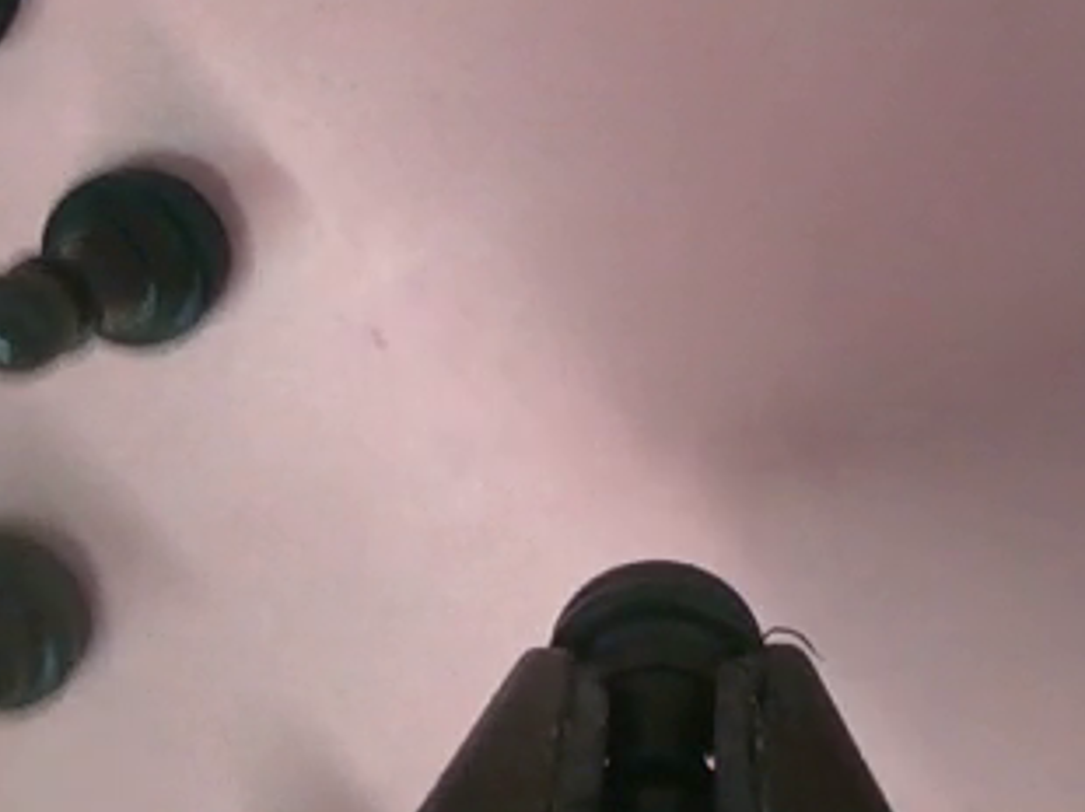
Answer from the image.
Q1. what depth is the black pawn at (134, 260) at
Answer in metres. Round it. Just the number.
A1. 0.11

